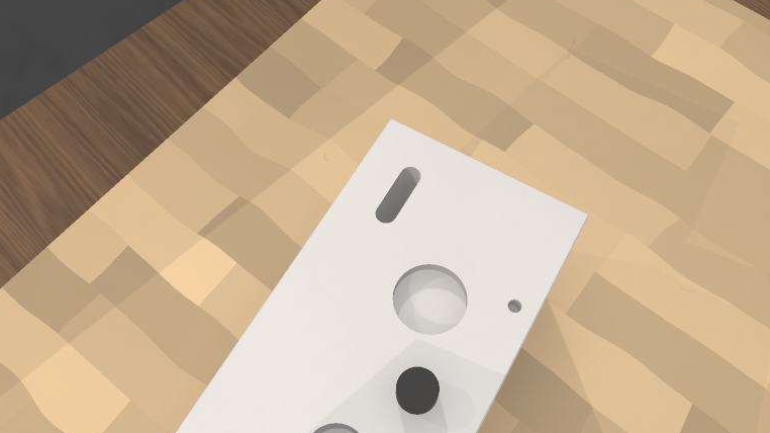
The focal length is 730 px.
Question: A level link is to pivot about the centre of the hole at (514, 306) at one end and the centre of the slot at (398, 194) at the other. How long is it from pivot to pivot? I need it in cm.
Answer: Around 5.5 cm

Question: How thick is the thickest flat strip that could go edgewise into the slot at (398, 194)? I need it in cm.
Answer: Around 0.7 cm

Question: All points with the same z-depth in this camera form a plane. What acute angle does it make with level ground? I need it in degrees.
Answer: Around 26°

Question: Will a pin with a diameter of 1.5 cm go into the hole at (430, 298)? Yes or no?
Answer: Yes

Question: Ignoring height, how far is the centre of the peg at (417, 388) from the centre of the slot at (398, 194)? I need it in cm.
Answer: Around 6.9 cm

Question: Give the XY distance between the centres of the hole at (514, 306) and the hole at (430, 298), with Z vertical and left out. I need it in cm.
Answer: Around 2.7 cm

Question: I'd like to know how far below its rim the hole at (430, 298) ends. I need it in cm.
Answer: Around 0.5 cm

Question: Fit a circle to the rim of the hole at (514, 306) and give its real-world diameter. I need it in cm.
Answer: Around 0.4 cm

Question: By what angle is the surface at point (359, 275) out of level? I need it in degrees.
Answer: Around 0°

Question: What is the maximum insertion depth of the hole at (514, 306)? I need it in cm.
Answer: Around 0.5 cm

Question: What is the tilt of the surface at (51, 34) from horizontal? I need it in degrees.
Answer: Around 90°

